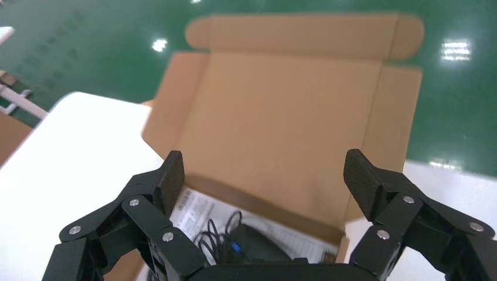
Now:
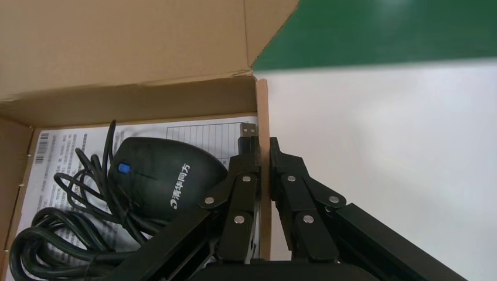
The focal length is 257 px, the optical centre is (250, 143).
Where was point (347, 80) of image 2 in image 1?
[408, 171]
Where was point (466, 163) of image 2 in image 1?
out of view
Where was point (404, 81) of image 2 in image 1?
[464, 187]
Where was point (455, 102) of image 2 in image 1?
out of view
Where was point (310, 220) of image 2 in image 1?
on the gripper
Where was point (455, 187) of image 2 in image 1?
out of view
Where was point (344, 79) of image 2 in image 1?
[406, 170]
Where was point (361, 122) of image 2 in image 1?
hidden
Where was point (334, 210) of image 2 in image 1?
on the gripper
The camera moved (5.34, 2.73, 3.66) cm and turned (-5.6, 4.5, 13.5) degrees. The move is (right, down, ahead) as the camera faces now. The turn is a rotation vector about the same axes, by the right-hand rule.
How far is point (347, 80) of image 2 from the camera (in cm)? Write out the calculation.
In image 1: (408, 171)
Lens distortion: small
Without the rotation = (408, 171) rotated by (5.6, -4.5, -13.5) degrees = (381, 112)
Parallax in x = 381 − 347 = 34 px
Pixels from centre = 381 − 250 = 131 px
Depth = (focal length × move right − pixels from centre × move ahead) / parallax = (257 × 5.34 − 131 × 3.66) / 34 = (1372.38 − 479.46) / 34 = 892.92 / 34 = 26.3 cm
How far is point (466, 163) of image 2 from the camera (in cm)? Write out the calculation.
In image 1: out of view, so can't triangulate
Depth ≈ 20.5 cm
